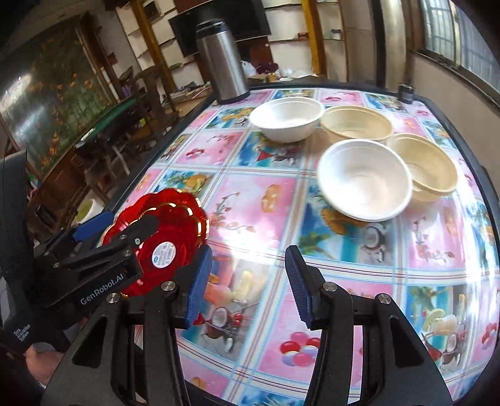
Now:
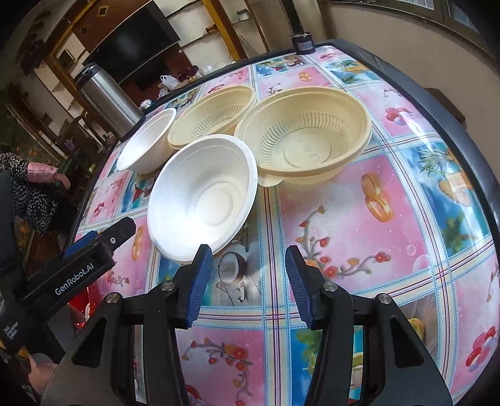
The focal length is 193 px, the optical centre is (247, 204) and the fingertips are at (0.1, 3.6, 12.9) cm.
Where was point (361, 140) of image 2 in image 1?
[451, 187]
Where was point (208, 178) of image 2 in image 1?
[359, 169]
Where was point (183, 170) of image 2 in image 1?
[344, 155]
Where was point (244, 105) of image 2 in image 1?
[375, 127]
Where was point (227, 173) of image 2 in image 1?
[376, 172]
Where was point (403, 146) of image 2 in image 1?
[465, 199]
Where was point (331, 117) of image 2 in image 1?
[431, 164]
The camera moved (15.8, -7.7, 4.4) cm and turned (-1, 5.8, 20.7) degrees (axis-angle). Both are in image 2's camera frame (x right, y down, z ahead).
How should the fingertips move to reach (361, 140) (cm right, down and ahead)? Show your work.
In image 1: (451, 187)
Lens distortion: too large to triangulate
Depth ≈ 13.1 cm
Right of the camera ≈ 9.3 cm
Down from the camera ≈ -5.2 cm
From the fingertips = (right, down, depth) - fingertips = (9.3, -5.2, 13.1) - (0.1, 3.6, 12.9) = (9.2, -8.8, 0.2) cm
Between the fingers? no
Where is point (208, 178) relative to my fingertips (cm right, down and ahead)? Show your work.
In image 1: (359, 169)
Lens distortion: too large to triangulate
Depth ≈ 22.3 cm
Right of the camera = (x - centre x) × depth / focal length = (208 - 247) × 22.3 / 193 = -4.5 cm
Down from the camera = (y - centre y) × depth / focal length = (178 - 204) × 22.3 / 193 = -3.0 cm
From the fingertips = (right, down, depth) - fingertips = (-4.5, -3.0, 22.3) - (0.1, 3.6, 12.9) = (-4.6, -6.6, 9.4) cm
Between the fingers? no
